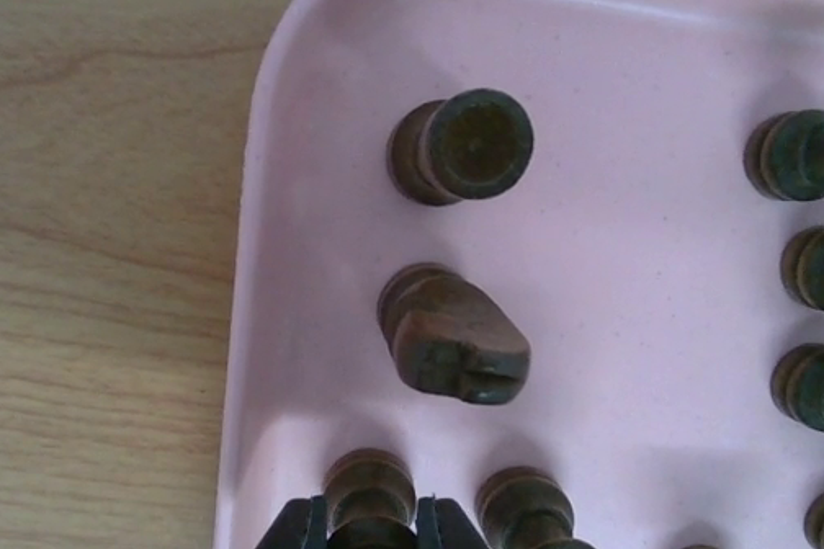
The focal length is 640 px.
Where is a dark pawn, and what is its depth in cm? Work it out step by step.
Position in the image: (803, 152)
Edges: (821, 111), (821, 196)
Size in the image = 196 − 111 = 85 px
True size ≈ 1.3 cm
Depth = focal length × true size / size in the image = 640 × 1.3 / 85 = 9.8 cm
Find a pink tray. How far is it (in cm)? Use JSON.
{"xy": [646, 43], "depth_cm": 10.6}
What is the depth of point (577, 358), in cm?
11.5
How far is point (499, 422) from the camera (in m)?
0.12
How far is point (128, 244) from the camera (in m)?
0.11
